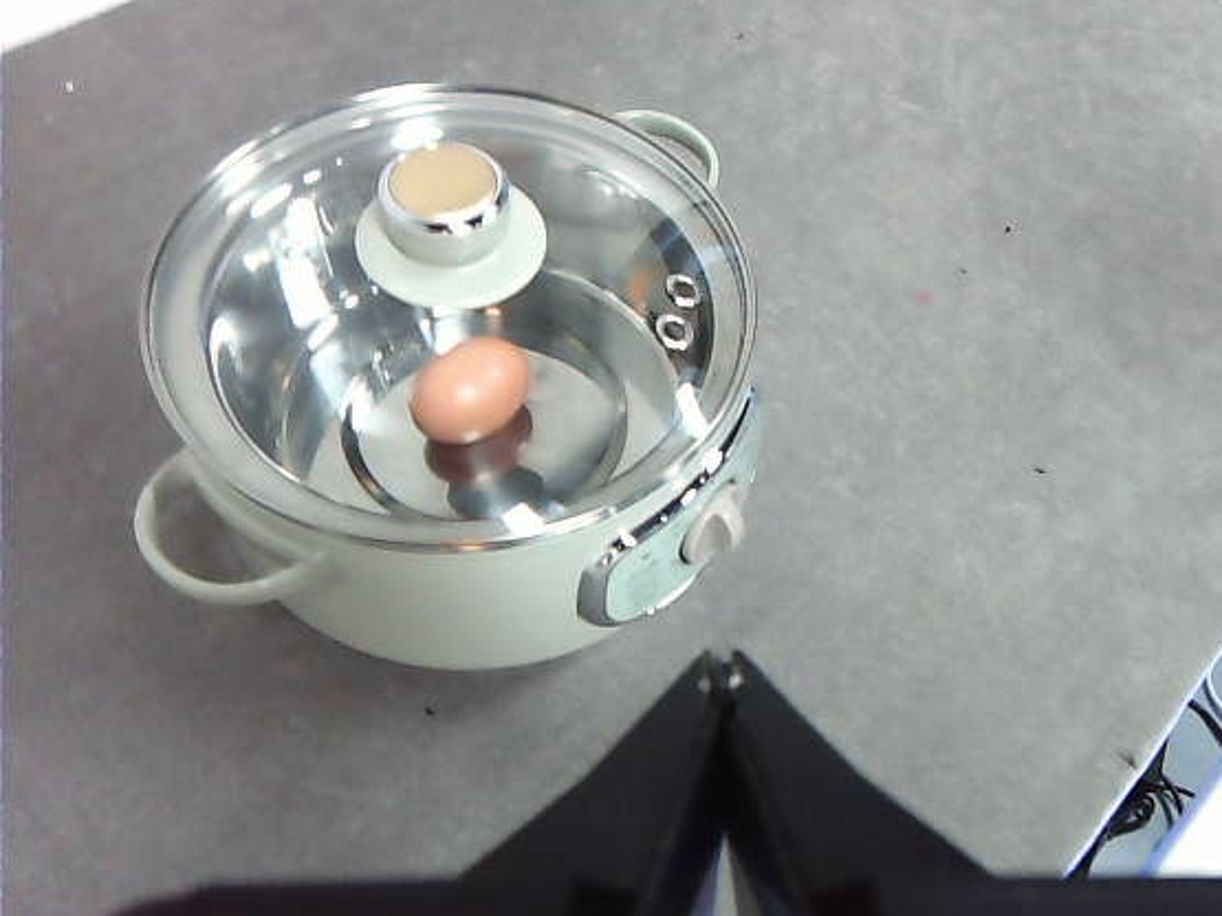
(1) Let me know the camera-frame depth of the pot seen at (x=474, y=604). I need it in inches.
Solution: 15.3 in.
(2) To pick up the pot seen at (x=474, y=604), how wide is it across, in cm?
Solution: 23.1 cm.
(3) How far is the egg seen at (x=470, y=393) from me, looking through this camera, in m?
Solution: 0.456 m.
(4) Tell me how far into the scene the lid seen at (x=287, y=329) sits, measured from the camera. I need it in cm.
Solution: 44.0 cm.
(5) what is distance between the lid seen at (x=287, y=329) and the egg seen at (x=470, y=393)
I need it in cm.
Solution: 8.2 cm.
